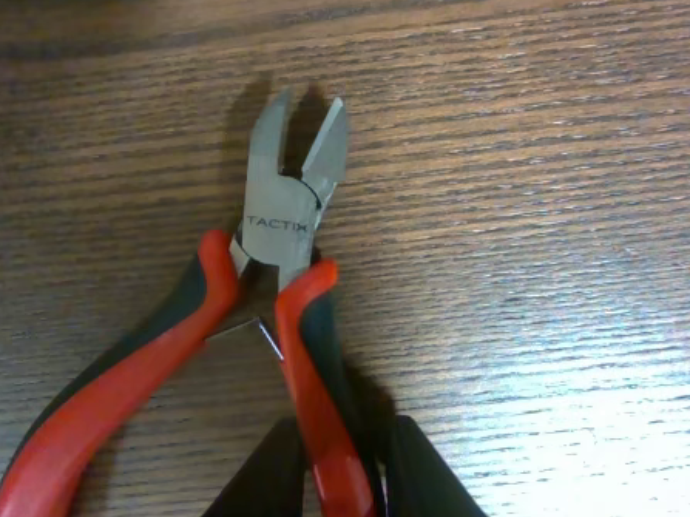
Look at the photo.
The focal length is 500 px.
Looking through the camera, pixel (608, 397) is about 3.8 in away.
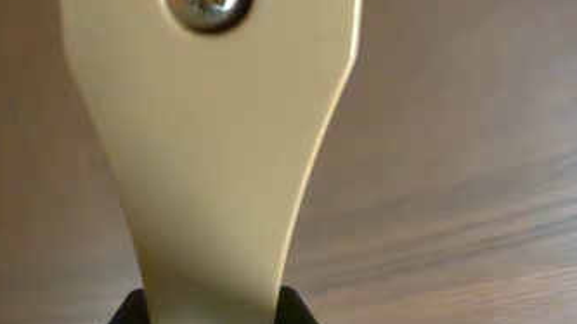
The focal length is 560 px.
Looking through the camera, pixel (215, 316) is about 3.1 in away.
